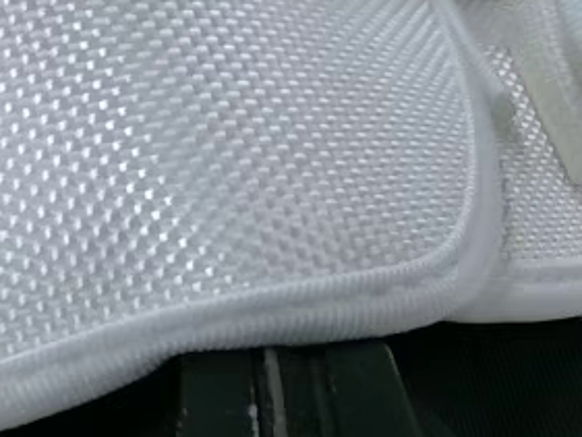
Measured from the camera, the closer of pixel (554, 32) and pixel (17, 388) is pixel (17, 388).
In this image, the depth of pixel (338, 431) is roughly 6.5 centimetres.
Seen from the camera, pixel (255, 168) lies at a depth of 7.8 centimetres.
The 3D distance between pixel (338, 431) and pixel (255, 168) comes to 2.7 centimetres.
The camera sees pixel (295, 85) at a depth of 8.4 centimetres.
